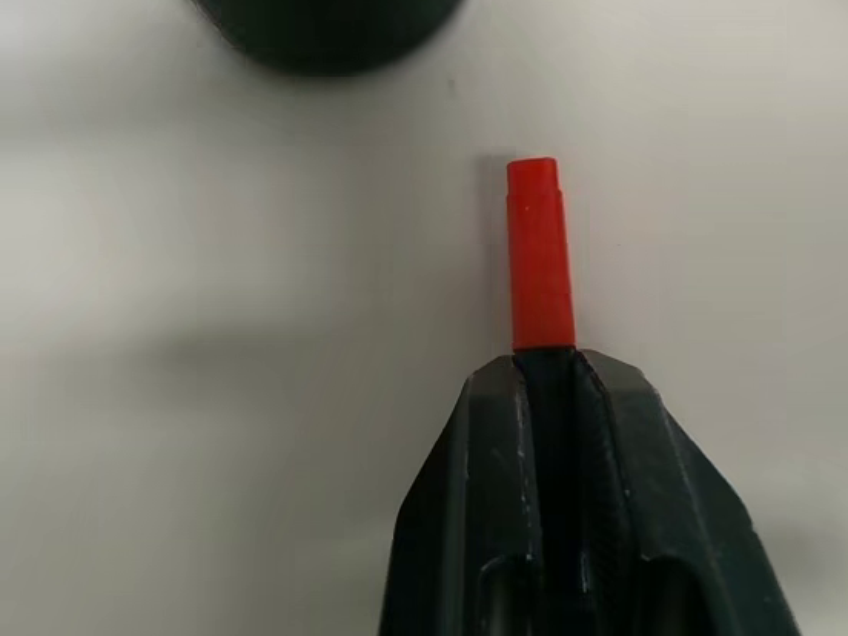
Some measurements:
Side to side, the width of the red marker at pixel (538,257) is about 0.010 m.
